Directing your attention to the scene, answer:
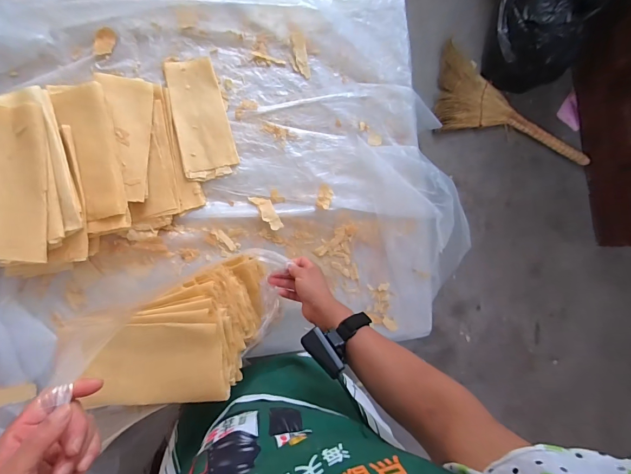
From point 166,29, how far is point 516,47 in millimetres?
1292

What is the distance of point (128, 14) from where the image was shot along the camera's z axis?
726 mm

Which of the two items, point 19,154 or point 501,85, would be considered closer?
point 19,154

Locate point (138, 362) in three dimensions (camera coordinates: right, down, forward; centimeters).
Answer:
(-22.8, 16.1, 43.0)

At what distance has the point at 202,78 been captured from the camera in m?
0.75

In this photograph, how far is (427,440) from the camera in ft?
1.28

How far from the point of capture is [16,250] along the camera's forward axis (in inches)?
23.13

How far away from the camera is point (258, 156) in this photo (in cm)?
77.9

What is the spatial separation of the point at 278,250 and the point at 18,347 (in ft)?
1.78

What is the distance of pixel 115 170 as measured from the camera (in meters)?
0.65

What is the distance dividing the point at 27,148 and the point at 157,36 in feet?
1.22

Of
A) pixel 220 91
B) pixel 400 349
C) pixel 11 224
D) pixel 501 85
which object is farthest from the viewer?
pixel 501 85

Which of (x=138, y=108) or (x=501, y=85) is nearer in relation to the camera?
(x=138, y=108)

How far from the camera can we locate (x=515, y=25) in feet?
4.31

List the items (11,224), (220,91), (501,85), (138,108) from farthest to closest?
(501,85) > (220,91) > (138,108) > (11,224)

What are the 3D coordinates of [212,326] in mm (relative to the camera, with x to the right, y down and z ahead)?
(-129, 111, 419)

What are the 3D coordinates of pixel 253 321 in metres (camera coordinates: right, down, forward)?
(-0.113, 0.152, 0.607)

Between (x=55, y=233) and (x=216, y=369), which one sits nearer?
(x=216, y=369)

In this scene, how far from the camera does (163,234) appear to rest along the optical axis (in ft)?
2.40

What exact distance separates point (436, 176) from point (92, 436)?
80.0cm

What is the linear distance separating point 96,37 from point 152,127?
0.24m

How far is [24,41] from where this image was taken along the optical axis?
65.9 centimetres

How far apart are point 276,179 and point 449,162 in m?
0.90
